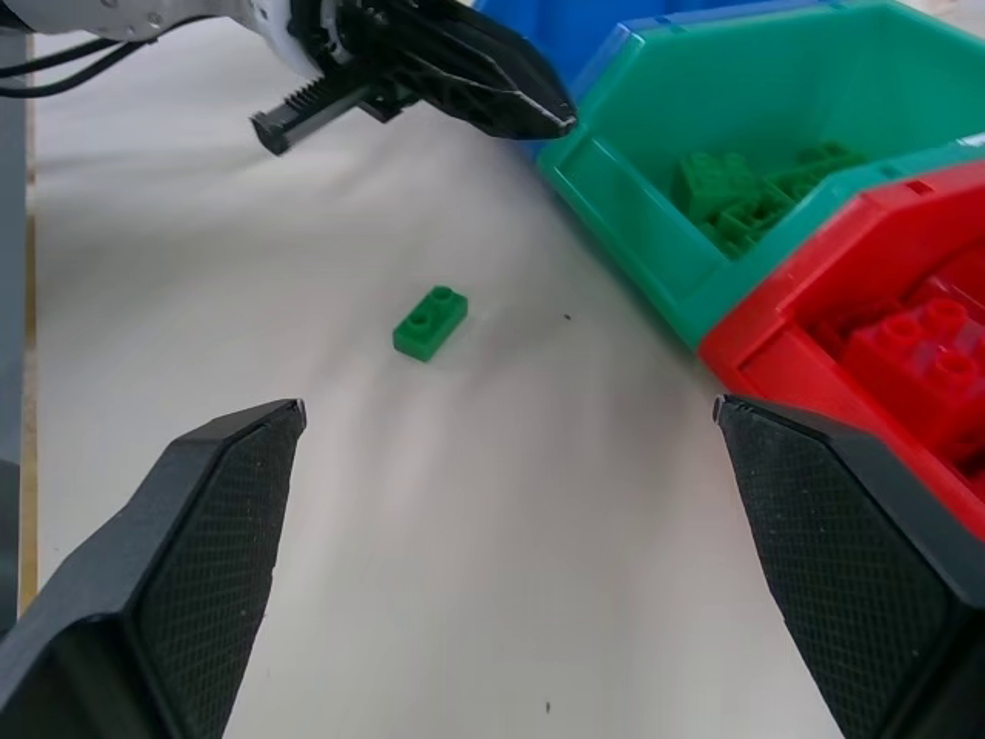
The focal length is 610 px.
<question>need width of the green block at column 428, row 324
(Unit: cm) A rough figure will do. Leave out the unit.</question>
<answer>2</answer>
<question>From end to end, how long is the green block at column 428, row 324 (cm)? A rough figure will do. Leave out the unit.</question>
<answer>3</answer>
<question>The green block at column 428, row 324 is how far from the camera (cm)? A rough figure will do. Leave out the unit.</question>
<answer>23</answer>
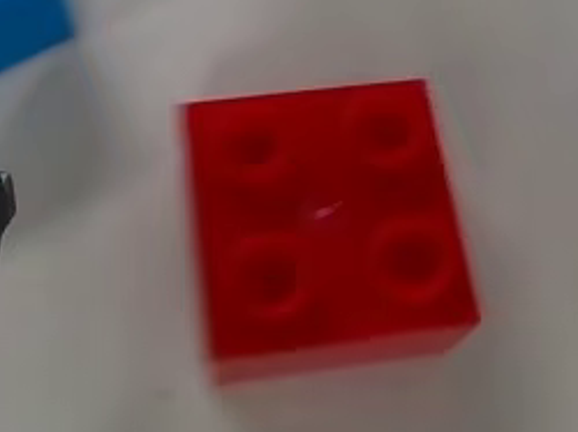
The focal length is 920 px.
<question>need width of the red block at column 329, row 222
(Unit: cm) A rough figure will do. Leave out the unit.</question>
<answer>3</answer>
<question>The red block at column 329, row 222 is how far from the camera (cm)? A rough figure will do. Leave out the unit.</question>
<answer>11</answer>
